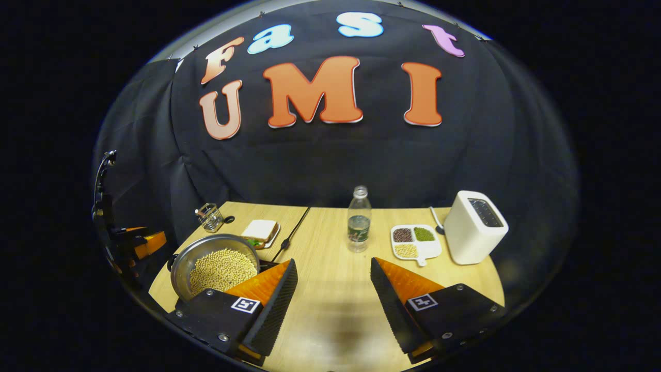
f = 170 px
Prompt: Let me know the depth of pixel (453, 145). Tell me briefly.
Response: 520 mm from the camera.

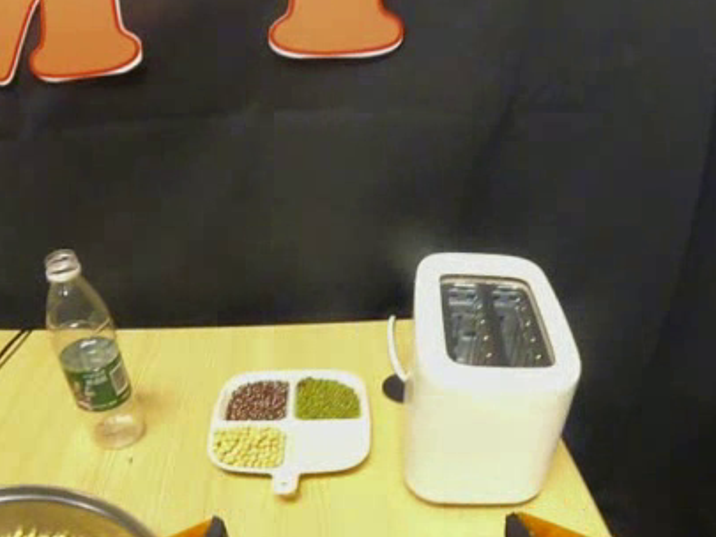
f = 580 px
Prompt: Let me know the depth of pixel (234, 484). Tell me briefly.
Response: 467 mm from the camera.

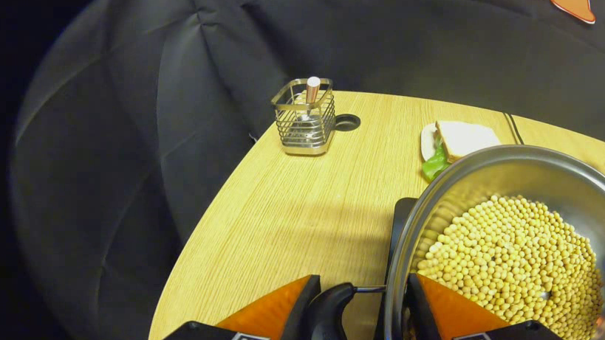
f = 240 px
Prompt: Let me know the depth of pixel (272, 74). Tell me briefly.
Response: 606 mm from the camera.

